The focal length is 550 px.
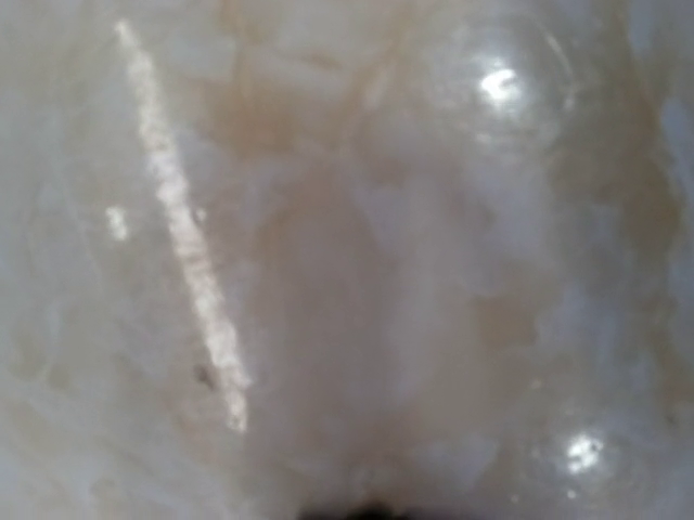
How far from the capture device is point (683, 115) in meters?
0.075

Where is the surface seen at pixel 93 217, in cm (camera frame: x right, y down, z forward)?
(-4.1, -0.7, 8.7)

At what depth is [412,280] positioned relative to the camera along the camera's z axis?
84 mm

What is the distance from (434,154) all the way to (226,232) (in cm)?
3.4

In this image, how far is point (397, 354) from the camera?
8.6cm

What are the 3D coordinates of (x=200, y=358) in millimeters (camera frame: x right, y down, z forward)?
(-23, 16, 89)

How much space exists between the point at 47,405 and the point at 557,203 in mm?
96

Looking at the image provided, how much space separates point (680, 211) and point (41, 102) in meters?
0.105

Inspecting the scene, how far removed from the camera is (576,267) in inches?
3.19

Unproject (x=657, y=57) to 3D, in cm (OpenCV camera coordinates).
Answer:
(4.8, -3.1, 7.4)

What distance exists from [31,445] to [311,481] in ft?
0.182

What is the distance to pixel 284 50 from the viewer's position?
7.9 cm

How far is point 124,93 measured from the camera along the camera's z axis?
8.3 cm

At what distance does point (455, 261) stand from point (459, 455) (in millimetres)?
33

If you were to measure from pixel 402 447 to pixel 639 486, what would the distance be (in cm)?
4.3

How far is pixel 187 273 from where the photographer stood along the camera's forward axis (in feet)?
0.285

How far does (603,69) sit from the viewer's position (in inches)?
2.98

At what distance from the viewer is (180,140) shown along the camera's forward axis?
0.083 meters
